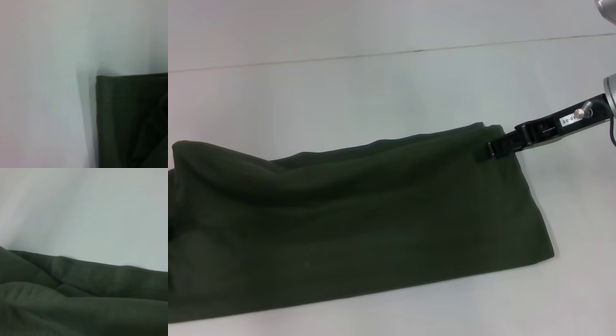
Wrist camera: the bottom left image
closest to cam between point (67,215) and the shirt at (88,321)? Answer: the shirt at (88,321)
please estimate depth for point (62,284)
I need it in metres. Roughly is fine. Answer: 0.41 metres
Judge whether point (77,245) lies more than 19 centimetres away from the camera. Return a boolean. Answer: true
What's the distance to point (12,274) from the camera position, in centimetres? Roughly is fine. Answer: 44 centimetres
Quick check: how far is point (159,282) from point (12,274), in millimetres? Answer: 233 millimetres
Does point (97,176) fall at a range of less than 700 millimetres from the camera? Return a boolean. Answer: true
